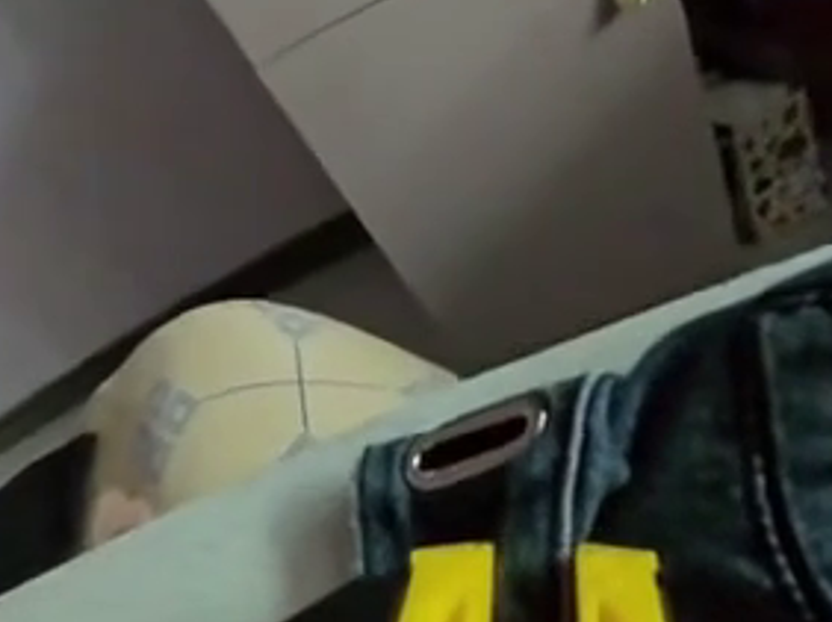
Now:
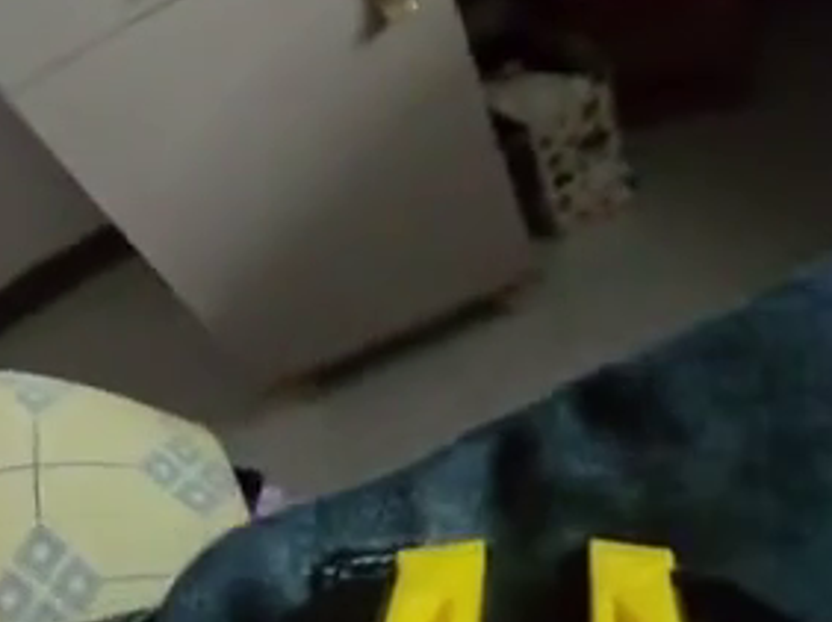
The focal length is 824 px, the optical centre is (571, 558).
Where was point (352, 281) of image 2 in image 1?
[567, 272]
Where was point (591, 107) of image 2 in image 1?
[791, 113]
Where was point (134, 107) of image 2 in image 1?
[376, 84]
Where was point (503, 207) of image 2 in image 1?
[716, 207]
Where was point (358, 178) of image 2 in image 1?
[581, 166]
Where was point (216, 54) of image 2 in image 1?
[457, 36]
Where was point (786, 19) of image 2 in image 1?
out of view
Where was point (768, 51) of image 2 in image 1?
out of view
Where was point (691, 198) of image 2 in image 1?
out of view
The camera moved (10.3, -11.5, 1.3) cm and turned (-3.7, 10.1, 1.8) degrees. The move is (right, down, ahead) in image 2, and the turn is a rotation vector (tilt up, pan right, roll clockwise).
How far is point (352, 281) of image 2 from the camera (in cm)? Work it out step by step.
In image 1: (567, 272)
Lens distortion: too large to triangulate
Estimated depth ≈ 128.5 cm
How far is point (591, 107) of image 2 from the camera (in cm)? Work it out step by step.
In image 1: (791, 113)
Lens distortion: too large to triangulate
Estimated depth ≈ 135.3 cm
